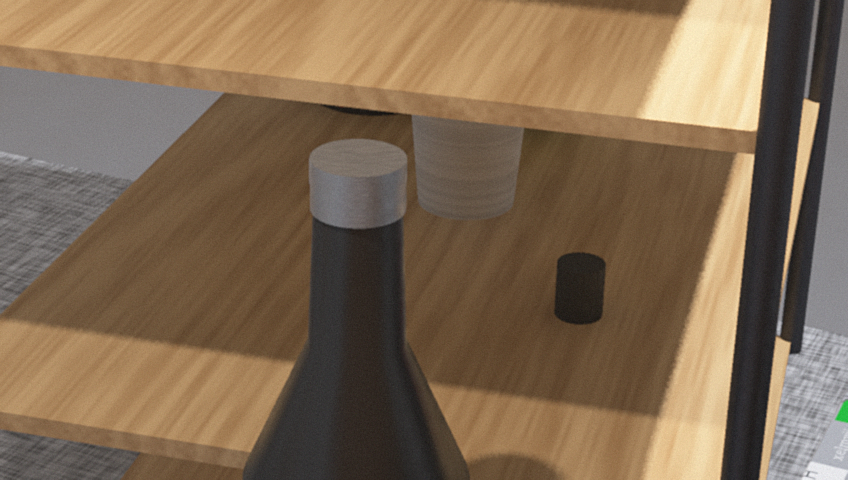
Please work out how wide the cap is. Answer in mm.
20 millimetres.

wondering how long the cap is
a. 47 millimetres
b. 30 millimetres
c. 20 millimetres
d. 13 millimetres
b

